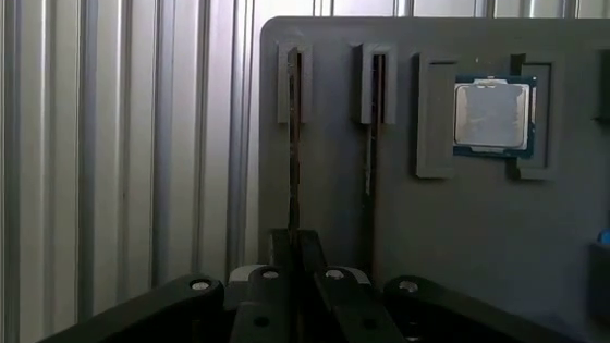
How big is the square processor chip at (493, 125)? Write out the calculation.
Real span ≈ 3.7 cm
Endpoints: (493, 156), (495, 76)
Span in pixels = sqrt((495 - 493)^2 + (156 - 76)^2) = 80 px
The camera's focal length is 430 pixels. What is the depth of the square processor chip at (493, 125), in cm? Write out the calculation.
Distance = focal length * real span / span in pixels = 430 * 3.7 / 80 = 19.9 cm
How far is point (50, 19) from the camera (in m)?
0.22
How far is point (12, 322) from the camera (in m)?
0.23
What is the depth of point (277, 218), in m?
0.21
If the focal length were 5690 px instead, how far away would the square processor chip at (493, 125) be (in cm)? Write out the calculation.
Distance = focal length * real span / span in pixels = 5690 * 3.7 / 80 = 263.2 cm
